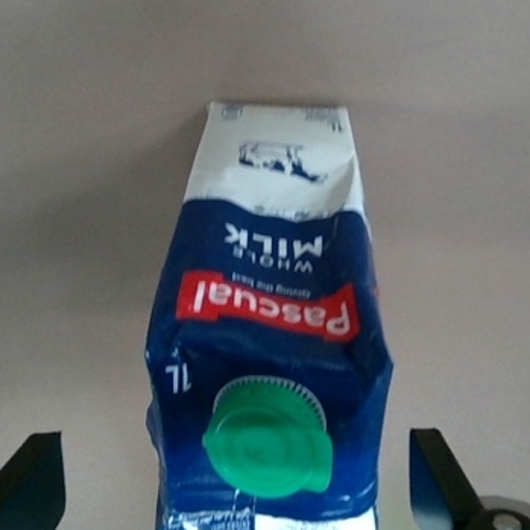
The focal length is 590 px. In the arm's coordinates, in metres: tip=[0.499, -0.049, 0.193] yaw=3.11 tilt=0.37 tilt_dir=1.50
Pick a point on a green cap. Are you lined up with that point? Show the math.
Green cap: pixel (266, 439)
Going straight down, the gripper lands at: (236, 439)
Offset right in the picture ~ 0.009 m
Offset up in the picture ~ 0.008 m
Picture right, in the arm's axes = (cos(yaw), sin(yaw)) = (cos(3.11), sin(3.11)) = (-1.000, 0.032)
Picture up, in the arm's axes = (-sin(yaw), cos(yaw)) = (-0.032, -1.000)
Move = offset right * picture right + offset up * picture up = 0.009 * (-1.000, 0.032) + 0.008 * (-0.032, -1.000) = (-0.009, -0.008) m
Goal = tip + move = (0.499, -0.049) + (-0.009, -0.008) = (0.490, -0.057) m
Distance to move = sqrt((-0.009)**2 + (-0.008)**2) = 0.012 m
Lined up (within 0.02 m)? 0.012 < 0.02, so yes
